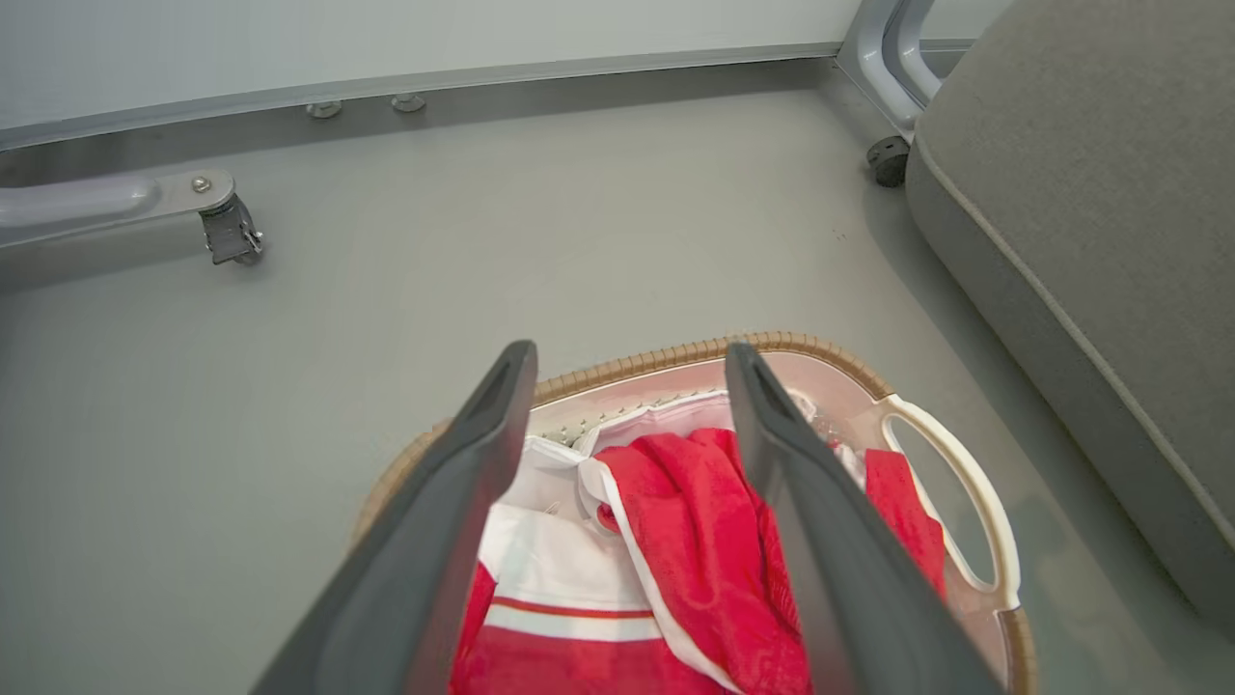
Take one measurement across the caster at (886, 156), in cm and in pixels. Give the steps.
Actual size ≈ 5.9 cm
Edge pixels: (882, 185), (890, 136)
Apparent size = √((890 − 882)² + (185 − 136)²) = 50 px
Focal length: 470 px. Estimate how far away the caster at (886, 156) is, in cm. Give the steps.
Depth = focal length × actual size ÷ apparent size = 470 × 5.9 ÷ 50 = 55.5 cm
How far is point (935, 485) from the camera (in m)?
0.400
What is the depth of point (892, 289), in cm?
50.9
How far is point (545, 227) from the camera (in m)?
0.493
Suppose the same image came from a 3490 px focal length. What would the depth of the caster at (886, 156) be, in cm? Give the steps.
Depth = focal length × actual size ÷ apparent size = 3490 × 5.9 ÷ 50 = 411.8 cm
